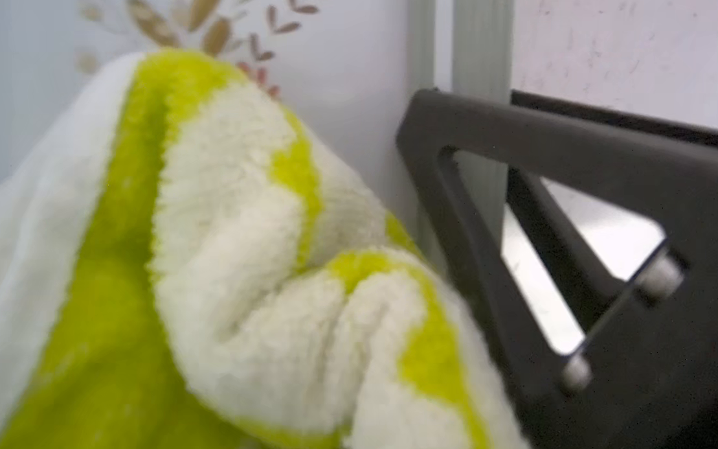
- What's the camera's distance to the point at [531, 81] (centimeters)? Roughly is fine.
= 13
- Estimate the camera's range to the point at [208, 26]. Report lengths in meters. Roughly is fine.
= 0.10
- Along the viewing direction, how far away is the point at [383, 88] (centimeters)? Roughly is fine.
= 11
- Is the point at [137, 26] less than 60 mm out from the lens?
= no
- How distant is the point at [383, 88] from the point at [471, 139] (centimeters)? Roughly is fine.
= 3
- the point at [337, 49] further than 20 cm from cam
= no
